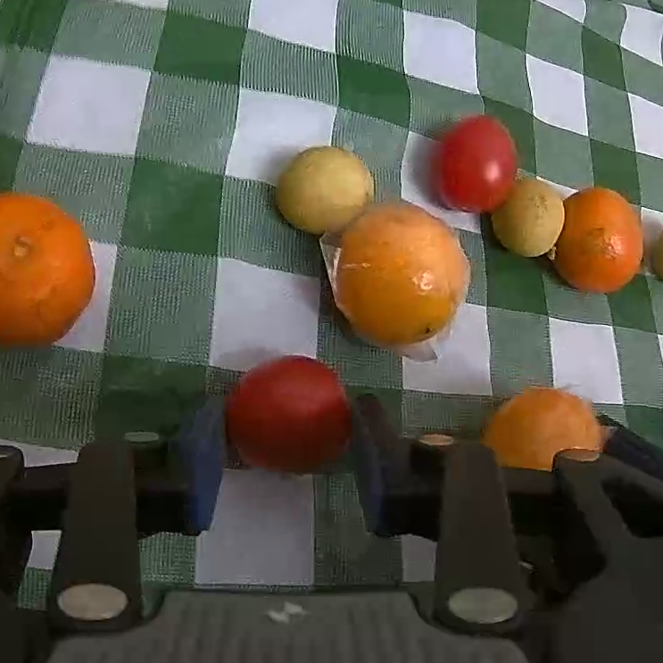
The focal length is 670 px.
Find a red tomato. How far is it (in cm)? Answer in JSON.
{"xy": [288, 412], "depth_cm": 14.1}
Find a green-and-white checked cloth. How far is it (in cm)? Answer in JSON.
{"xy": [272, 11], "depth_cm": 23.0}
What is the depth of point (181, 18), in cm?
21.6
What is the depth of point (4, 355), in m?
0.162
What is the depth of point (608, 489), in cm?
8.2
